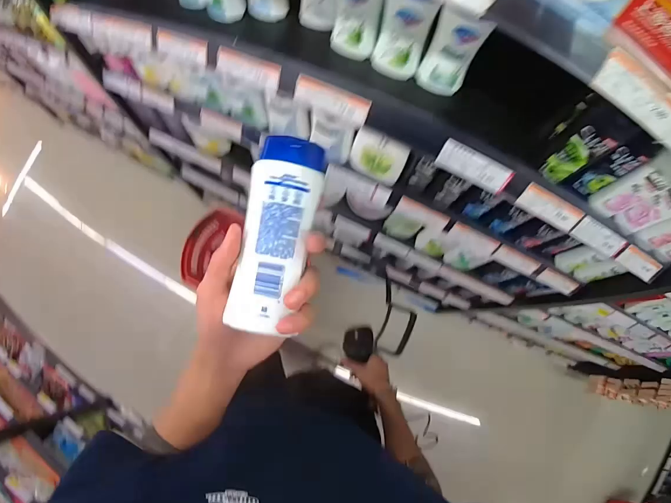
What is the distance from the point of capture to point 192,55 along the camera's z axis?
42.8 centimetres

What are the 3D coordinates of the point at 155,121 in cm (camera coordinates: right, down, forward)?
(-49.6, -34.9, 85.3)

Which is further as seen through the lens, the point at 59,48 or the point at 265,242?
the point at 59,48

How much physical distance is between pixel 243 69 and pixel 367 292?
1192 mm

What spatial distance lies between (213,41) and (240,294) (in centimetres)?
35.0

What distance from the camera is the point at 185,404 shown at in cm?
33.1

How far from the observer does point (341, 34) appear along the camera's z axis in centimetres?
38.0

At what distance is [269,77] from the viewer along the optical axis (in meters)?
0.415

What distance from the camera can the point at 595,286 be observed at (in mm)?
630

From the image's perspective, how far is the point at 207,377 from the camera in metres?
0.317

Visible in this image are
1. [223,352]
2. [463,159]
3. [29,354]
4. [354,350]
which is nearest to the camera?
[223,352]

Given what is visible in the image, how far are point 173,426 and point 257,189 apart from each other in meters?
0.285

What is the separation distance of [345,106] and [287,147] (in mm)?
172

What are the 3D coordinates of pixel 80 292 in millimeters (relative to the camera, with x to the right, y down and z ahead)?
(-1957, 382, 2268)

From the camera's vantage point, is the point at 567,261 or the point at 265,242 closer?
the point at 265,242

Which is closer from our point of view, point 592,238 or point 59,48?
point 592,238

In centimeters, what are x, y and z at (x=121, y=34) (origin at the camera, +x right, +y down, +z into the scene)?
(-35.8, -35.0, 43.7)

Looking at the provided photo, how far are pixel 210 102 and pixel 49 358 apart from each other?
1.854m

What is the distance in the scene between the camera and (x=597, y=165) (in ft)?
1.045

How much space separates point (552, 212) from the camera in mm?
409

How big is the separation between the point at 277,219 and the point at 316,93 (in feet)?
0.737

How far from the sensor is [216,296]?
272 mm

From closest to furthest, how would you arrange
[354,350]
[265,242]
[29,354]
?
[265,242] → [354,350] → [29,354]
